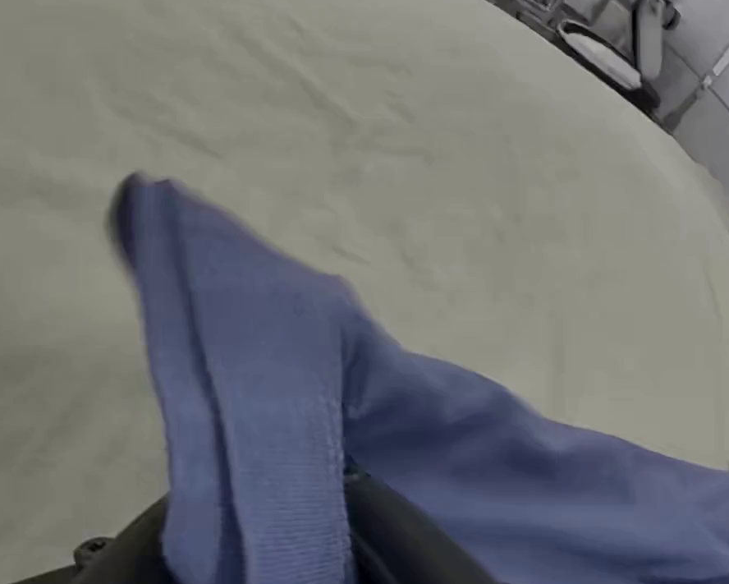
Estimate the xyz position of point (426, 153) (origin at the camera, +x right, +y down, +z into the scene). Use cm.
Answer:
(5.0, -10.6, 35.0)

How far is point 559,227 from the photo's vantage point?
1.215 ft

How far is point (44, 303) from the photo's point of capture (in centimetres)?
16.6

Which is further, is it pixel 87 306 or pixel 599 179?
pixel 599 179

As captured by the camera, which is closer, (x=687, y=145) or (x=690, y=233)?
(x=690, y=233)

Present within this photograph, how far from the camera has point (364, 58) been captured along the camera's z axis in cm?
41.9

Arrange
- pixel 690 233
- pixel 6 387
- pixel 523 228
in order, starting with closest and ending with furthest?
pixel 6 387, pixel 523 228, pixel 690 233

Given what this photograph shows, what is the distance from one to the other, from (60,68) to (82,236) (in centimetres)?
15.9

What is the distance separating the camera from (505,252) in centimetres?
31.5

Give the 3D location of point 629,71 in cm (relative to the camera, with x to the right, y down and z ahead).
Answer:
(150.1, -114.5, 213.1)

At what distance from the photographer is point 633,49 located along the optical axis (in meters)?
2.213

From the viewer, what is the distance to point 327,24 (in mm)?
443

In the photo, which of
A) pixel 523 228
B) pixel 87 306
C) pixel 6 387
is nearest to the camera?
pixel 6 387

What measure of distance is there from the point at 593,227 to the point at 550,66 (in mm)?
491

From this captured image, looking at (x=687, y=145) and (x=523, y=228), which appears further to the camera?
(x=687, y=145)

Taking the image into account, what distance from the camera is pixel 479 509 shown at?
155 mm

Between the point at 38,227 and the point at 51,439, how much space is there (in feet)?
0.339

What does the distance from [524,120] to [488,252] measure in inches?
10.49

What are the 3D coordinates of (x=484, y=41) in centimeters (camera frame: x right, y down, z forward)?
(20.0, -38.2, 64.7)

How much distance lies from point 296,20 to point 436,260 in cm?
31.5

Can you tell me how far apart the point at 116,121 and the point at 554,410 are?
1.013ft

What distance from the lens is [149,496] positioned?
0.148 m

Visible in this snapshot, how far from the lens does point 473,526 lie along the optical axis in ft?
0.497
